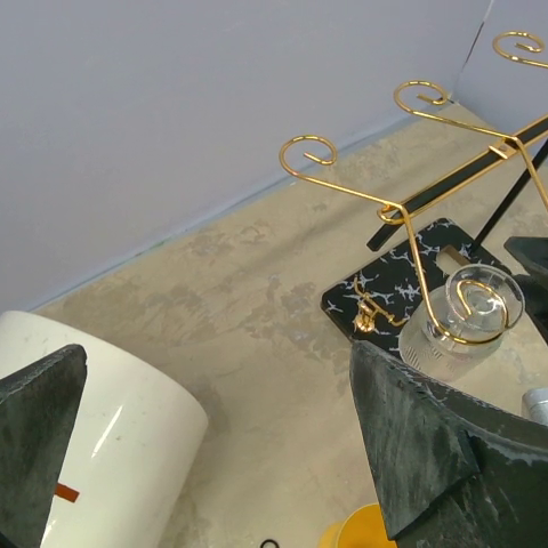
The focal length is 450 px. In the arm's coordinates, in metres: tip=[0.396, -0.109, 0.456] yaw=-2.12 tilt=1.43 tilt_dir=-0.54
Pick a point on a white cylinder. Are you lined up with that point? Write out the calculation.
White cylinder: at (139, 427)
Spot straight below the gripper: (243, 513)
Error right in the picture ~ -0.075 m
Error up in the picture ~ 0.036 m
Picture right, in the arm's axes = (cos(yaw), sin(yaw)) = (cos(-2.12), sin(-2.12)) = (-0.522, -0.853)
Picture up, in the arm's axes = (-sin(yaw), cos(yaw)) = (0.853, -0.522)
Move = error right * picture right + error up * picture up = -0.075 * (-0.522, -0.853) + 0.036 * (0.853, -0.522) = (0.070, 0.045) m
Goal = tip + move = (0.396, -0.109) + (0.070, 0.045) = (0.466, -0.064) m
Length of the move = sqrt(0.070**2 + 0.045**2) = 0.083 m
Lined up (within 0.02 m)? 0.083 >= 0.02, so no
